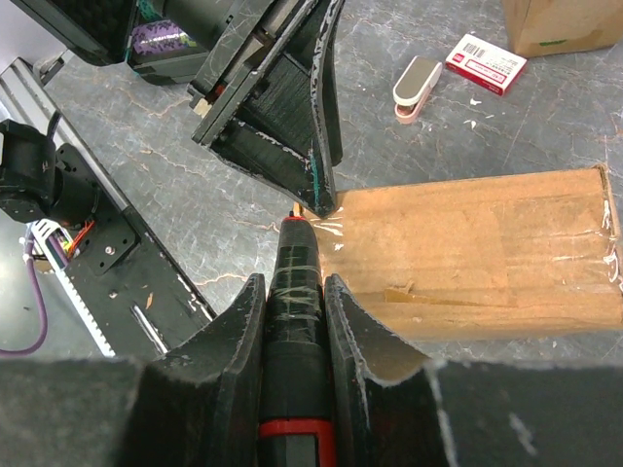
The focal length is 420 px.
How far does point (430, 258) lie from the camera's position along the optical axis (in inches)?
8.70

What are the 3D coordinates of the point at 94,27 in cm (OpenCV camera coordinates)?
(-25.0, -23.7, 47.7)

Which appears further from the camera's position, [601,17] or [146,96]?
[146,96]

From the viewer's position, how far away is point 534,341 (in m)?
0.37

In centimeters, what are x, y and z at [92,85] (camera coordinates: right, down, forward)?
(-31.3, -21.2, 59.2)

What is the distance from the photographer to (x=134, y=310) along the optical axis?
478 millimetres

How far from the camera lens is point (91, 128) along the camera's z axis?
0.57 metres

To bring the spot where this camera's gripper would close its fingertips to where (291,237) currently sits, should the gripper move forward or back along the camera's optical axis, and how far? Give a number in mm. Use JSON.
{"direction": "forward", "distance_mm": 20}

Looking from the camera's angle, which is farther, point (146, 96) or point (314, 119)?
point (146, 96)

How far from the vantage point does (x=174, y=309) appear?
468 mm

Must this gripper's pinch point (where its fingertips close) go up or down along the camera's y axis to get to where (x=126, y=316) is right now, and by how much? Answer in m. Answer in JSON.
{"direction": "down", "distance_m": 0.079}

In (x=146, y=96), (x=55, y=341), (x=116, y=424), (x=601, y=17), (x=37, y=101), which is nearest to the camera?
(x=116, y=424)

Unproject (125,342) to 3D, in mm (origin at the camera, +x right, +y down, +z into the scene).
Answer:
(-212, 124, 471)

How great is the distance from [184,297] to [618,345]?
0.41m

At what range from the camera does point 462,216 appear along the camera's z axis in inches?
8.75

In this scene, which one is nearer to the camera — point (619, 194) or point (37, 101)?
point (619, 194)

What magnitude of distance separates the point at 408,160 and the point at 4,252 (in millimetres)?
539

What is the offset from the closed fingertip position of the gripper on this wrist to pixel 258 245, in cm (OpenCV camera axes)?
(-5.3, -0.4, 31.2)

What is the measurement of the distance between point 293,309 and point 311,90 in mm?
122

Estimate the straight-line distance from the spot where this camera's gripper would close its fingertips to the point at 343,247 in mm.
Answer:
92

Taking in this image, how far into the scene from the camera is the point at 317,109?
0.20 metres

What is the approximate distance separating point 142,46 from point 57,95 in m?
0.20

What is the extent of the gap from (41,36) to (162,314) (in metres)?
0.51

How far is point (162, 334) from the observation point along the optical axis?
0.46m

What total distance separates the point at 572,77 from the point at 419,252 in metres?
0.32

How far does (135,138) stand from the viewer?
0.55 m

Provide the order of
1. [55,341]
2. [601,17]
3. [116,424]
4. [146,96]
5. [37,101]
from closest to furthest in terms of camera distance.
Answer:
1. [116,424]
2. [601,17]
3. [55,341]
4. [146,96]
5. [37,101]
